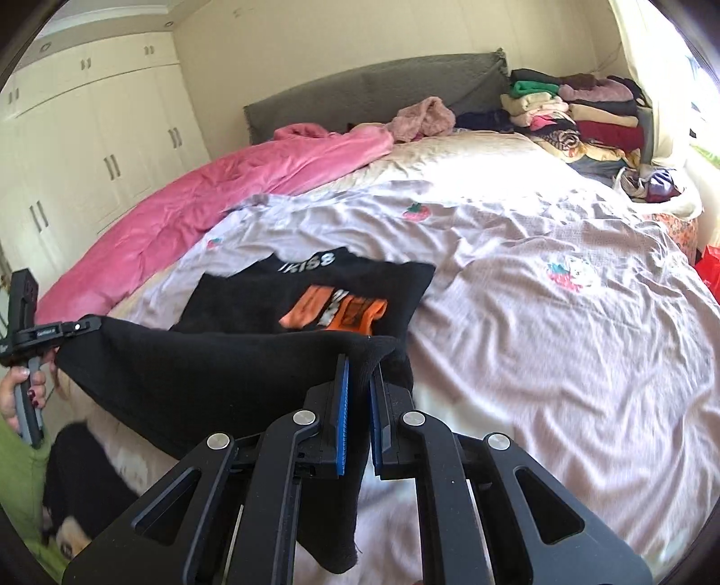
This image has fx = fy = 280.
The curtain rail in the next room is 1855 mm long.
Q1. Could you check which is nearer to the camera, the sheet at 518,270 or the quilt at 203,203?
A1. sheet

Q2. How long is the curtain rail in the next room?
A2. 1855 mm

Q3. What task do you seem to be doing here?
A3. You seem to be folding a black garment on a bed, with a second gripper helping.

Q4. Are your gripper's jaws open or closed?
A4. They are nearly closed, pinching fabric between the tips.

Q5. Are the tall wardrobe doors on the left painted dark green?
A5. No, they're white.

